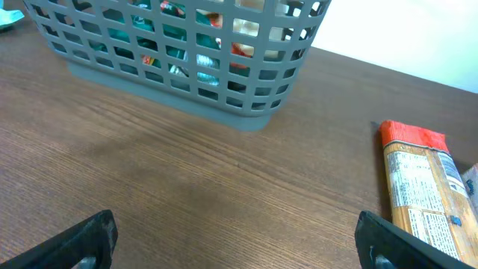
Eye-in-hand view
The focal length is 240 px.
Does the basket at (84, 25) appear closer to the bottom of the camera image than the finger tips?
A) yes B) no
B
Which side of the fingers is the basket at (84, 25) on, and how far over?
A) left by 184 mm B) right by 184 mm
A
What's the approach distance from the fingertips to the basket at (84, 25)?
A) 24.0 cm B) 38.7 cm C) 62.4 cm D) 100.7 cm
A
